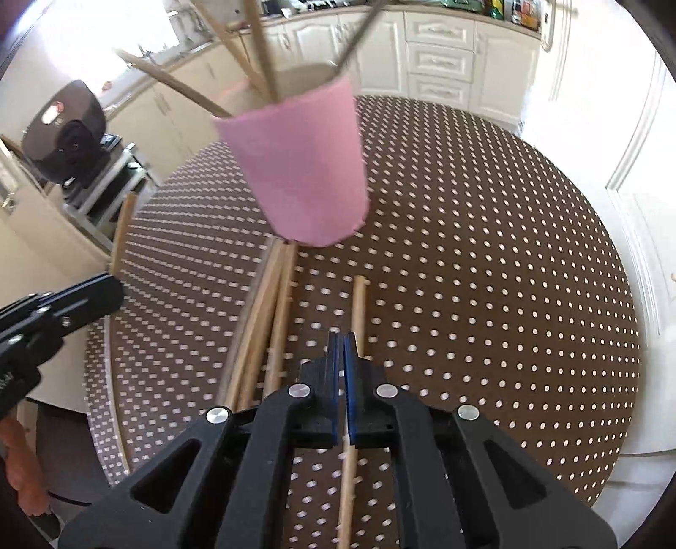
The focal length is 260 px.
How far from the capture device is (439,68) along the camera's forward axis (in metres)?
0.979

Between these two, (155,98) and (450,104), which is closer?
(155,98)

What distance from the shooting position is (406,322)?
147mm

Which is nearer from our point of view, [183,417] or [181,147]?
[183,417]

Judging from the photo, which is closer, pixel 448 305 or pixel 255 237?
pixel 448 305

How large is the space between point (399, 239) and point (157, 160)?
4.600ft

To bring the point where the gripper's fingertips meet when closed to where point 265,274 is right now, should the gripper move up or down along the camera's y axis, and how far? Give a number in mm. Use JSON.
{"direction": "up", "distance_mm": 37}

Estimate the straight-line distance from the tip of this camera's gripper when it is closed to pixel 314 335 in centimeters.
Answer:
3.1

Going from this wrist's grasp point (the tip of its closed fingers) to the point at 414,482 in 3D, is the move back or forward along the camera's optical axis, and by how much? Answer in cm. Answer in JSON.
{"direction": "back", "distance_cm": 8.4}

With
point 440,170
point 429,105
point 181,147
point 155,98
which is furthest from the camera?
point 181,147

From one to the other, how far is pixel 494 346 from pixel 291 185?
0.152 meters

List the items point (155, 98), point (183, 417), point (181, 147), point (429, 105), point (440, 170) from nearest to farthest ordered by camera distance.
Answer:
1. point (183, 417)
2. point (440, 170)
3. point (429, 105)
4. point (155, 98)
5. point (181, 147)

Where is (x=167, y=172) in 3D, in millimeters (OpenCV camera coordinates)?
(-905, -550, 1106)

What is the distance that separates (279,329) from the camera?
0.159 meters

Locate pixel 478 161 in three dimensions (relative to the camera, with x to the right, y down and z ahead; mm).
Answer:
(126, -103, 196)

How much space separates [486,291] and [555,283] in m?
0.062

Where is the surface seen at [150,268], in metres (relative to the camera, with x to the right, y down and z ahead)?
(-0.184, -0.008, 0.210)

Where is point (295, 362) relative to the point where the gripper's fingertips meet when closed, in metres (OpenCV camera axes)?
(-0.026, 0.015, 0.021)

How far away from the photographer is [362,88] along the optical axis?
1.293m

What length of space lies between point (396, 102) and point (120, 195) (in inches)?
29.20

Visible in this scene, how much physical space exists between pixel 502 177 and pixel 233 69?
174.7cm

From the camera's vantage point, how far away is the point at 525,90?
817 millimetres

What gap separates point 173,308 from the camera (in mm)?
185

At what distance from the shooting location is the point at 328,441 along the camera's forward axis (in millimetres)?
68

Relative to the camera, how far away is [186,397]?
0.488 ft

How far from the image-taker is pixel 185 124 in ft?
3.553

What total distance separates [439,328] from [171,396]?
19.0 centimetres
